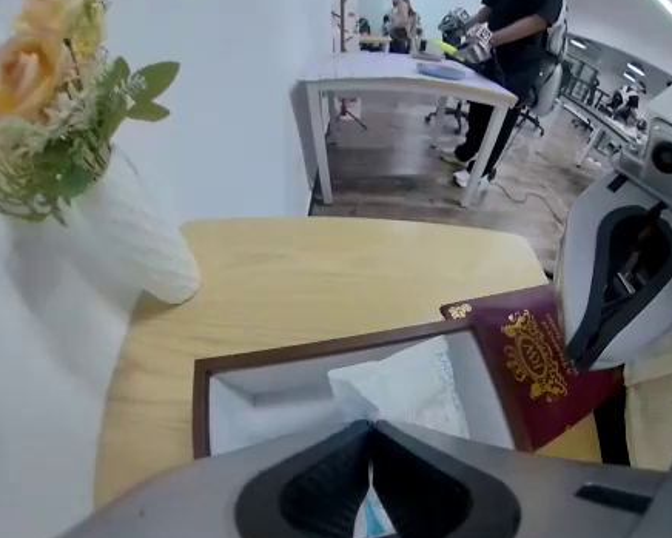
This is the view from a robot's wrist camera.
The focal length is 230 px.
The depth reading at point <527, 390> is 155 millimetres.
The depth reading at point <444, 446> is 61 millimetres.
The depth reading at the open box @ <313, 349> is 139 millimetres.
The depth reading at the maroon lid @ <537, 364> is 170 millimetres.
